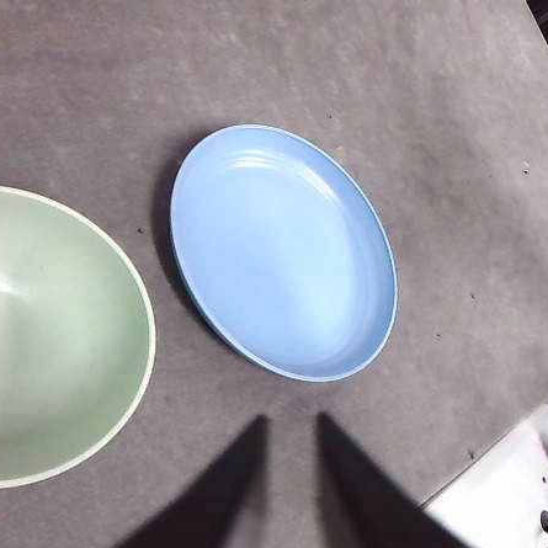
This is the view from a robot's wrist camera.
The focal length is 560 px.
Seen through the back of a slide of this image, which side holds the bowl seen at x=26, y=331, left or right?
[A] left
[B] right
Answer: [B] right
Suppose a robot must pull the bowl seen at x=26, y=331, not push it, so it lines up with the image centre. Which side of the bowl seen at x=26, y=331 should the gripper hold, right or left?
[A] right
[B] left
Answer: [A] right
